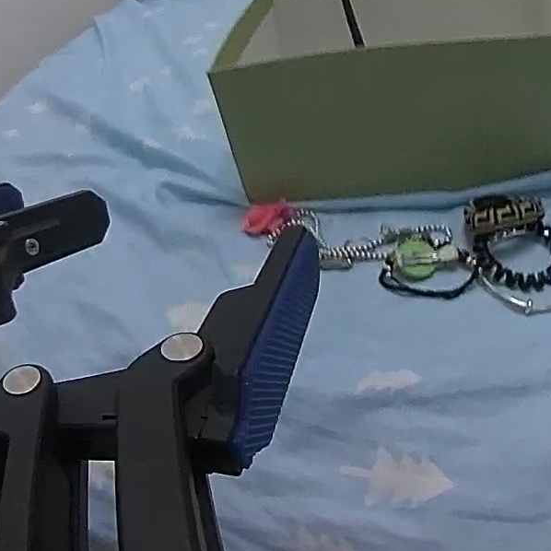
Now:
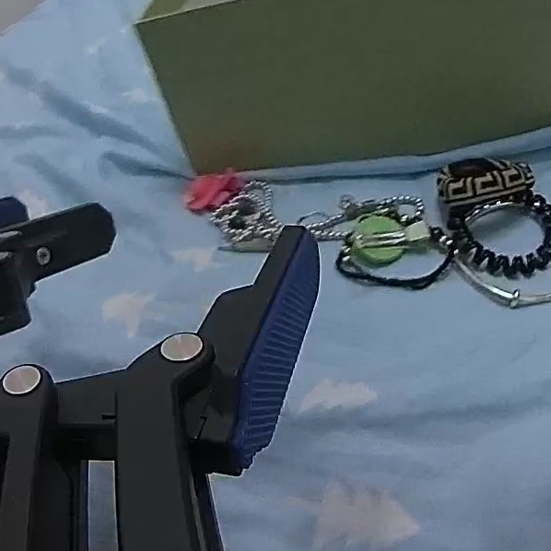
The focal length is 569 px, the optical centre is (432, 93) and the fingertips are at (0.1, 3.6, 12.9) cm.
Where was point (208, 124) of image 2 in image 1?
[263, 162]
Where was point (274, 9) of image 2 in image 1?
[323, 68]
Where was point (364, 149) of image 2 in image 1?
[400, 185]
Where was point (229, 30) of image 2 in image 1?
[284, 85]
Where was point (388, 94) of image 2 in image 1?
[423, 140]
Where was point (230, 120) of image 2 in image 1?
[283, 159]
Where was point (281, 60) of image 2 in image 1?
[332, 110]
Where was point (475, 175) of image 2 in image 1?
[496, 208]
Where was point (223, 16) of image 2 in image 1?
[278, 72]
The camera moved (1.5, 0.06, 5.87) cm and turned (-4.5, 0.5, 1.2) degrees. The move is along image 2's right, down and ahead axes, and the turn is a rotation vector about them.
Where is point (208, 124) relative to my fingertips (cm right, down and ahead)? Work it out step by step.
In image 1: (263, 162)
Lens distortion: too large to triangulate
Depth by eye ≈ 30.5 cm
Right of the camera ≈ -12.7 cm
Down from the camera ≈ 1.8 cm
From the fingertips = (right, down, depth) - fingertips = (-12.7, 1.8, 30.5) - (0.1, 3.6, 12.9) = (-12.8, -1.8, 17.6) cm
Between the fingers? no
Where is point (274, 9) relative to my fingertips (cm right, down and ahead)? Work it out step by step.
In image 1: (323, 68)
Lens distortion: too large to triangulate
Depth by eye ≈ 27.5 cm
Right of the camera ≈ -8.0 cm
Down from the camera ≈ -4.2 cm
From the fingertips = (right, down, depth) - fingertips = (-8.0, -4.2, 27.5) - (0.1, 3.6, 12.9) = (-8.1, -7.8, 14.6) cm
Between the fingers? no
